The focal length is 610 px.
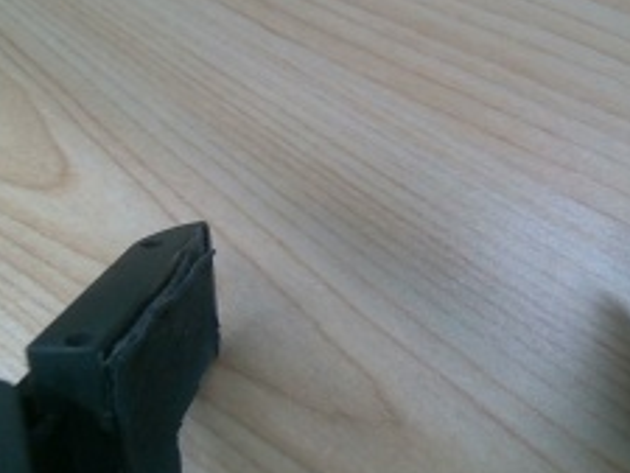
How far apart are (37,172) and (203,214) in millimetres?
36

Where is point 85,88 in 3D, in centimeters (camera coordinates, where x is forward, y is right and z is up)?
(13.8, -5.0, 3.3)

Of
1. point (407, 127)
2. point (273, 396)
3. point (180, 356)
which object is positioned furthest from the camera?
point (407, 127)

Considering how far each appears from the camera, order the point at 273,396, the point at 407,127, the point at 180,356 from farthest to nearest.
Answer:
the point at 407,127 > the point at 273,396 > the point at 180,356

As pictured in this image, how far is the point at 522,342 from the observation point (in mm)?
102

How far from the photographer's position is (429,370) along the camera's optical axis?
0.102 meters

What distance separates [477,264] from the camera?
0.357 ft

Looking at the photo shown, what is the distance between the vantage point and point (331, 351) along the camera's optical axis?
0.345ft

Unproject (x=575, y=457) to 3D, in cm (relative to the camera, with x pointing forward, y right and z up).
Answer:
(9.3, 4.1, -3.5)

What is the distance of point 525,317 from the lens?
4.08 inches

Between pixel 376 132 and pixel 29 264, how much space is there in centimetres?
7.1

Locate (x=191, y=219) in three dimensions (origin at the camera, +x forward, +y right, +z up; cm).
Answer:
(12.0, -2.3, 0.3)

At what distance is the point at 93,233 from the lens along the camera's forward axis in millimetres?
121

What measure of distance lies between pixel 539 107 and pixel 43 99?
10.6cm

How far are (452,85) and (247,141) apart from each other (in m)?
0.045

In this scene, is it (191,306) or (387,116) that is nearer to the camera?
(191,306)

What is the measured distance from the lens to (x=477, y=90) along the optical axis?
0.417 ft

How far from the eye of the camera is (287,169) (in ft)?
0.403

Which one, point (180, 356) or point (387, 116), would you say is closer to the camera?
point (180, 356)

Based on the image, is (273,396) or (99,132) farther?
(99,132)

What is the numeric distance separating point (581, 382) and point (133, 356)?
0.071 m

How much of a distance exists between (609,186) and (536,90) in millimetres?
27

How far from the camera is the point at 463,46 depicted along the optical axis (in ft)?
0.437
